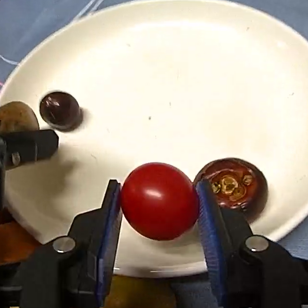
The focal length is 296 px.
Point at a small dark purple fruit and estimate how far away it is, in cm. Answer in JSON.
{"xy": [60, 107], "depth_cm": 20.3}
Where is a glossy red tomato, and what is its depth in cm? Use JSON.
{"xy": [159, 200], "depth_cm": 10.4}
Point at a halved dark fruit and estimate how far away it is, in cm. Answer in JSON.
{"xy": [233, 184], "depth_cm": 14.8}
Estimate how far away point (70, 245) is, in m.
0.07
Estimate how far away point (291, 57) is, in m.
0.22
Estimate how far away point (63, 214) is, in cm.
16.5
